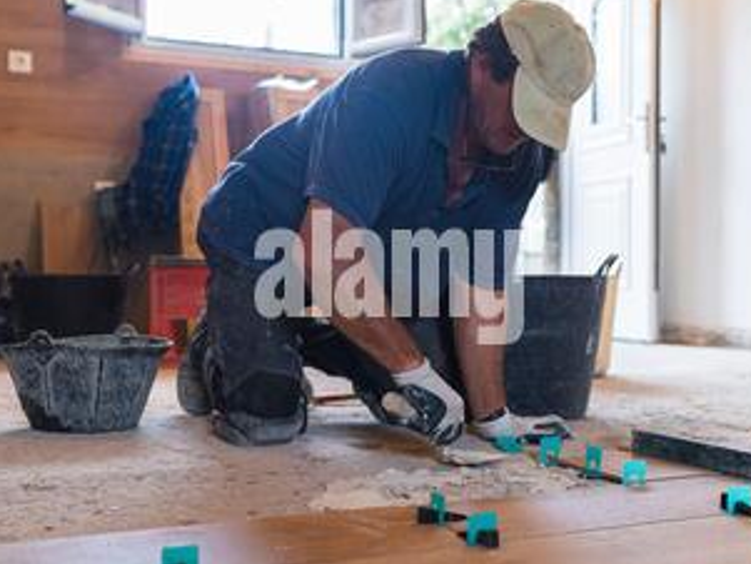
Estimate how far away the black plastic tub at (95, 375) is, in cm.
220.7
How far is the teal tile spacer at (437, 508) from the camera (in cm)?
134.6
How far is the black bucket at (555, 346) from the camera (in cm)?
237.7
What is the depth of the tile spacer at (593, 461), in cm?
170.7
